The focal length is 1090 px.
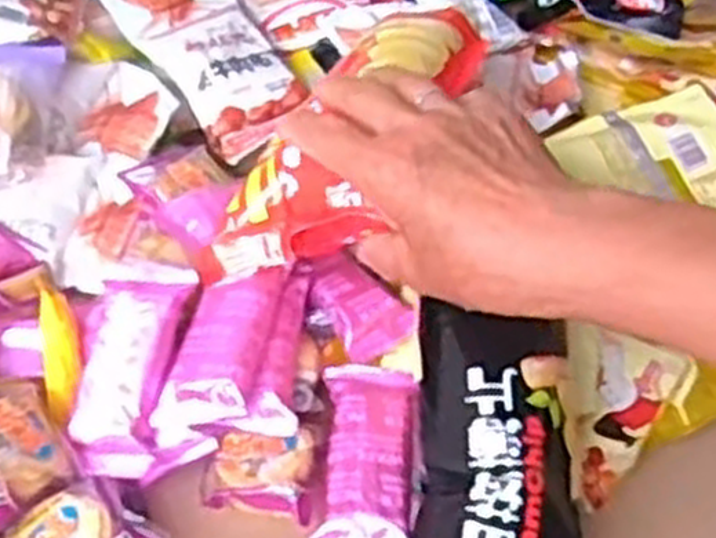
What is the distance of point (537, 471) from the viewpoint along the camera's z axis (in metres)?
0.433

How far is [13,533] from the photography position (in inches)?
17.99

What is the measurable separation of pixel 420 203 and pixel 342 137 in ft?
0.185

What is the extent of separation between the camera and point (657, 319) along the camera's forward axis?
0.363 meters

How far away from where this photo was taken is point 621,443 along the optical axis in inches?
20.22

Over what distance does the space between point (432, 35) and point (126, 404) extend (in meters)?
0.255

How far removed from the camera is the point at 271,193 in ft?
1.660

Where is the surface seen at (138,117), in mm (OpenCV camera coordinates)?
(-123, -85, 612)

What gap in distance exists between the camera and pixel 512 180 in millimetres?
418

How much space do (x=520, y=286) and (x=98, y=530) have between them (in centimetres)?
19.7

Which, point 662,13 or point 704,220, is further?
point 662,13

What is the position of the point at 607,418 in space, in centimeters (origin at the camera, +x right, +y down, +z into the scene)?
(11.8, 6.9, 52.0)

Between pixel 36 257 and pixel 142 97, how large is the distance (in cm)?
12.0

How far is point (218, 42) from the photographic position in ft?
2.090

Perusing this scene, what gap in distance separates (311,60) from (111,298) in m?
0.248

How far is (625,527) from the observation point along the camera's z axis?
1.634 feet

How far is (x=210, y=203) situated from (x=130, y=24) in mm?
165

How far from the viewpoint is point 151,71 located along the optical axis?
62.9 cm

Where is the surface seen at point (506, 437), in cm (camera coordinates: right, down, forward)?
(5.9, 6.6, 43.8)
